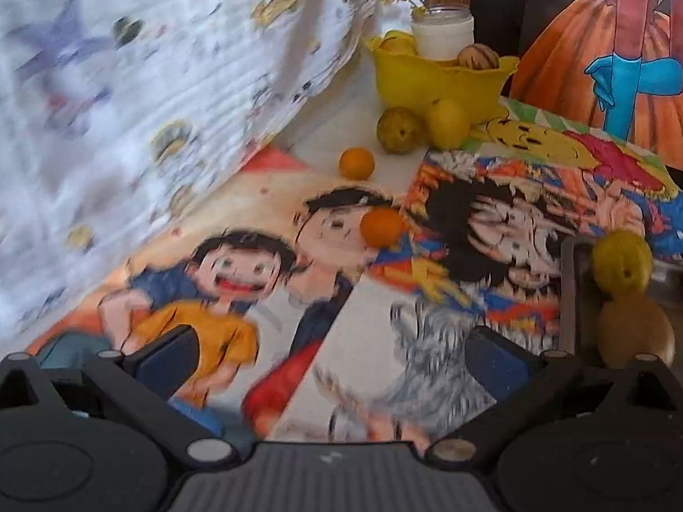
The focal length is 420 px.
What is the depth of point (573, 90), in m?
0.760
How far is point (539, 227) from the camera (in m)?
0.353
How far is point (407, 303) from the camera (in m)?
0.262
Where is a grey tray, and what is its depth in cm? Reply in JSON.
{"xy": [572, 288], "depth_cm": 26.8}
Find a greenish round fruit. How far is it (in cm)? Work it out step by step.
Pixel: (399, 131)
Edges: (398, 107), (402, 154)
Size in pixels = sqrt((402 - 398)**2 + (154 - 107)**2) = 47 px
Real size ~ 5.2 cm
Depth = focal length * real size / size in pixels = 420 * 5.2 / 47 = 46.5 cm
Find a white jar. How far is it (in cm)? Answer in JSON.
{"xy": [444, 34], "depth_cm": 45.5}
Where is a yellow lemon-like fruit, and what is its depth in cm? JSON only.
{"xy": [448, 123], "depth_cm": 44.5}
